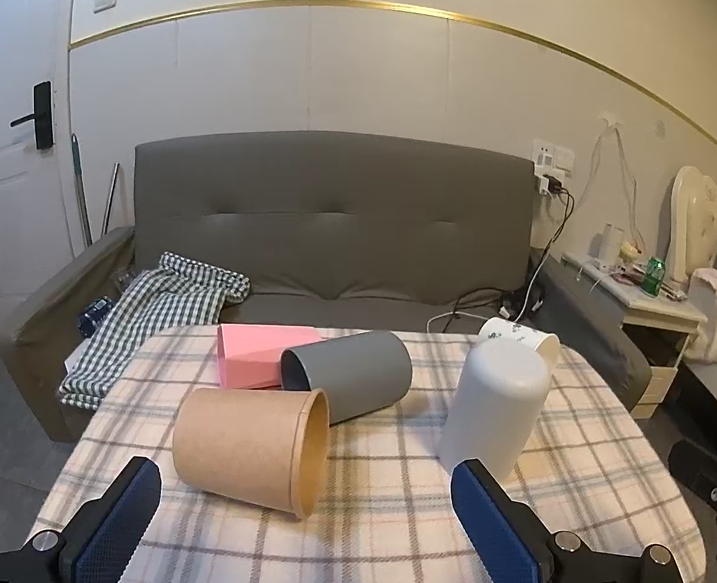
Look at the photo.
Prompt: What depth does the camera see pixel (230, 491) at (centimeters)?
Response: 19.8 centimeters

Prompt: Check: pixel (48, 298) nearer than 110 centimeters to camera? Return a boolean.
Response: True

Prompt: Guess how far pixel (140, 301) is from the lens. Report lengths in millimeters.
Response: 775 millimeters

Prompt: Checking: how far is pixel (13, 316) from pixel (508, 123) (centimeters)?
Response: 140.3 centimeters

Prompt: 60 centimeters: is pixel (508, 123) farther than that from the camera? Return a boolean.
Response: True

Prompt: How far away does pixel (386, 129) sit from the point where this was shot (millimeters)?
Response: 1032 millimeters

